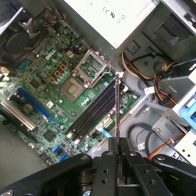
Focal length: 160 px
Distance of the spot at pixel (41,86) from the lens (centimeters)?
The depth is 35.3 cm.
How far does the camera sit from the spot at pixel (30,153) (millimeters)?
Its depth is about 351 mm.
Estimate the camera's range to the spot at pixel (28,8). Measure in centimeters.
It's roughly 24.8 cm from the lens.
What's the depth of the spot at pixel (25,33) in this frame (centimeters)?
Depth: 25.1 cm.
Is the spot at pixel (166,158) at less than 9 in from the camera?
Yes
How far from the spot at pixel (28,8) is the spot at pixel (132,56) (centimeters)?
My estimate is 21.4 cm.
